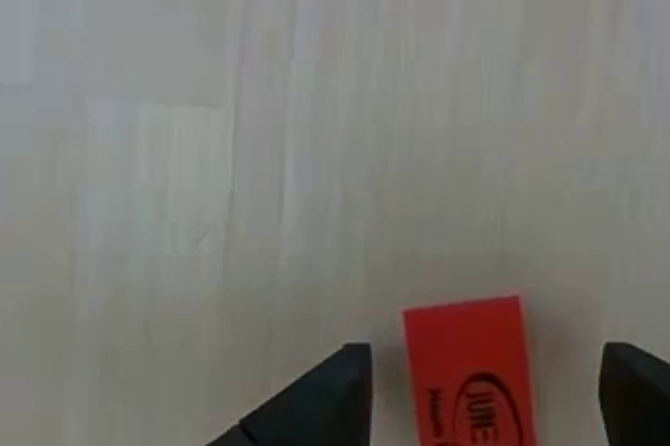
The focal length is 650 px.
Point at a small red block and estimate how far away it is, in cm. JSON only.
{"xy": [468, 341], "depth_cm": 11.1}
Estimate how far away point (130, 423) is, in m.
0.116
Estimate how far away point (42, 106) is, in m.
0.112
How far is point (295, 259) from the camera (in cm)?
11.6
